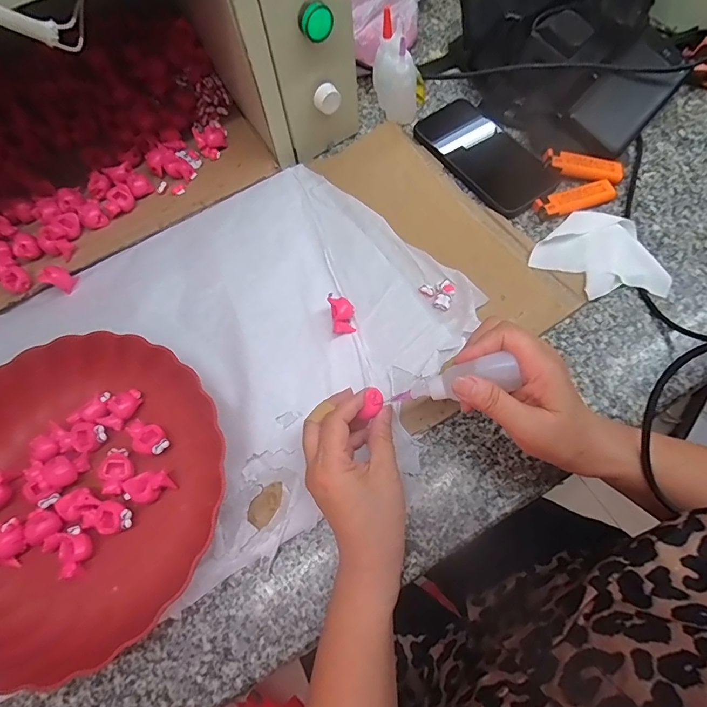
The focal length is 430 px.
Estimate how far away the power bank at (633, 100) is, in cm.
45.8
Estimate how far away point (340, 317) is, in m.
0.381
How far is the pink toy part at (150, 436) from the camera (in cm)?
35.8
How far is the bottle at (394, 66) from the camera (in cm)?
48.5
